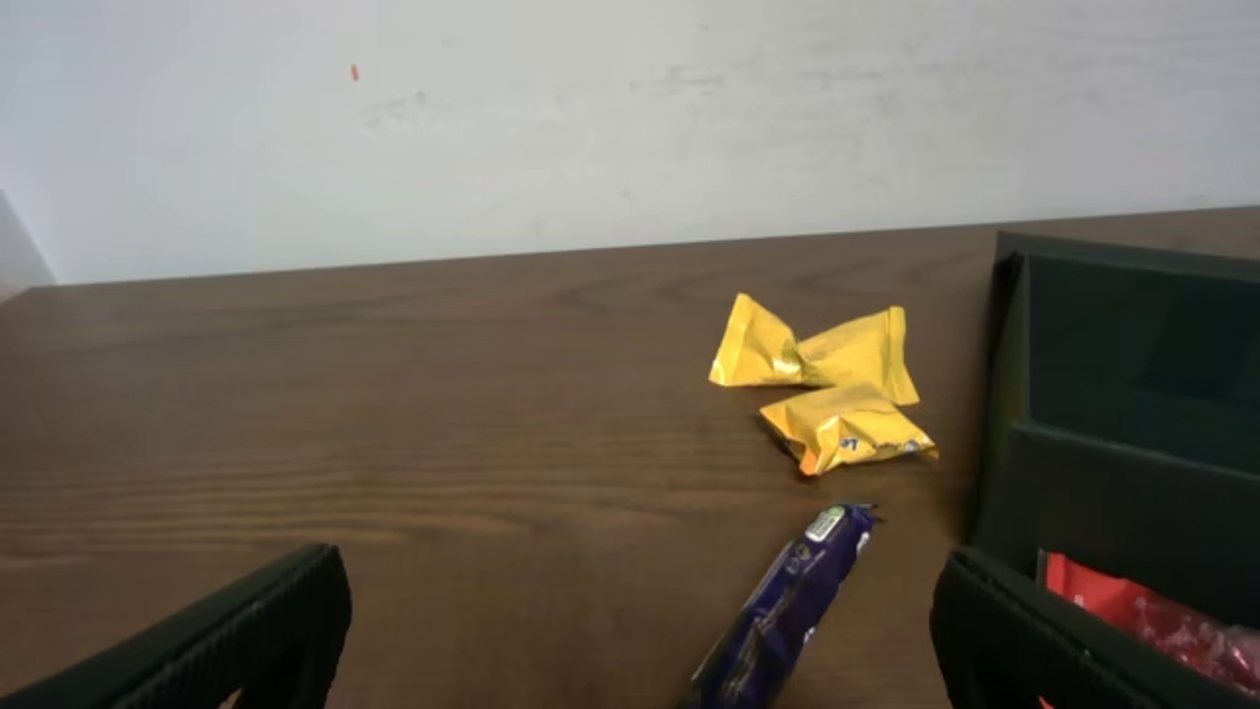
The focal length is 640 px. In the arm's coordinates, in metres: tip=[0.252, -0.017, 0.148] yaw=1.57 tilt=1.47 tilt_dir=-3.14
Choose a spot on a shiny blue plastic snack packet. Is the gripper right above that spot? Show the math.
Shiny blue plastic snack packet: at (741, 676)
Where the gripper would land: below the picture
Offset right in the picture ≈ 0.032 m
Offset up in the picture ≈ 0.061 m
Picture right, in the arm's axes = (cos(yaw), sin(yaw)) = (cos(1.57), sin(1.57)) = (0.001, 1.000)
Picture up, in the arm's axes = (-sin(yaw), cos(yaw)) = (-1.000, 0.001)
Move = offset right · picture right + offset up · picture up = 0.032 · (0.001, 1.000) + 0.061 · (-1.000, 0.001) = (-0.061, 0.032) m
Target = tip + move = (0.252, -0.017) + (-0.061, 0.032) = (0.191, 0.015) m
Length of the move = √((-0.061)² + 0.032²) = 0.069 m
Lined up (within 0.02 m)? 0.069 ≥ 0.02, so no
